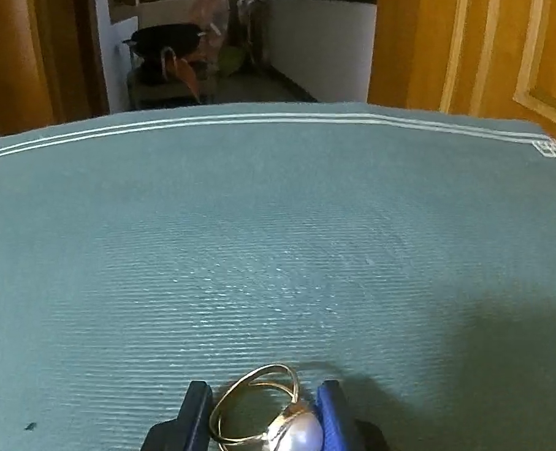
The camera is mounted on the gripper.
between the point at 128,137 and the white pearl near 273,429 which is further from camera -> My answer is the point at 128,137.
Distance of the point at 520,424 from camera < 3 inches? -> no
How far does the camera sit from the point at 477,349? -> It's about 147 millimetres away.
